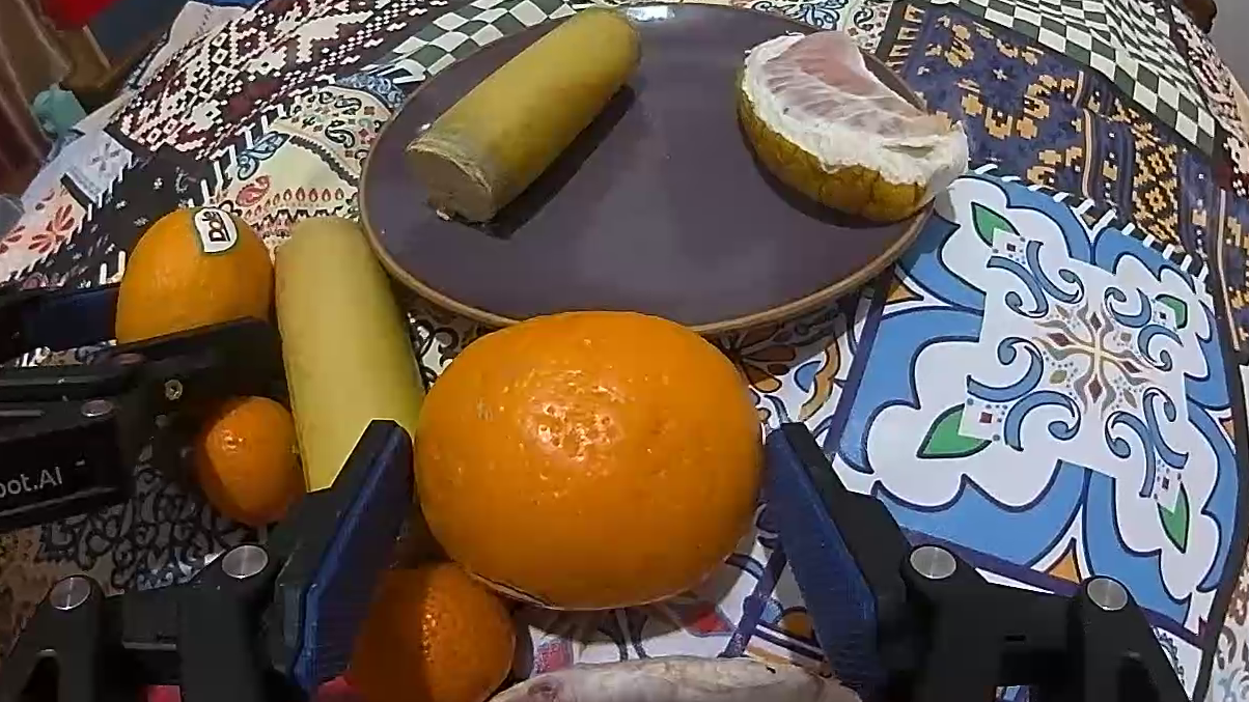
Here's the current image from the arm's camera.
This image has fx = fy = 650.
With x set to the big orange near (x=587, y=449)'s center column, would img[:, :x] contain the peeled pomelo wedge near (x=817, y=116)'s center? Answer: no
Is there more horizontal room between the peeled pomelo wedge and the left edge of the photo than between it and the right edge? Answer: yes
Under the rule 'ignore the big orange near (x=587, y=449) unless it is the farther of it and the peeled pomelo wedge from the lens', is the big orange near (x=587, y=449) ignored? Answer: yes
In the OpenGL convention, where the camera looks down the negative z axis, which object has a z value nearer to zero, the peeled pomelo wedge or the big orange near (x=587, y=449)? Answer: the big orange
With y pointing up, when moving the mouse from the big orange near (x=587, y=449) to the peeled pomelo wedge, is the vertical offset negative or positive? Answer: positive
Scanning the photo bottom row first and moving up, which gets encountered earlier, the big orange near (x=587, y=449) or the peeled pomelo wedge? Answer: the big orange
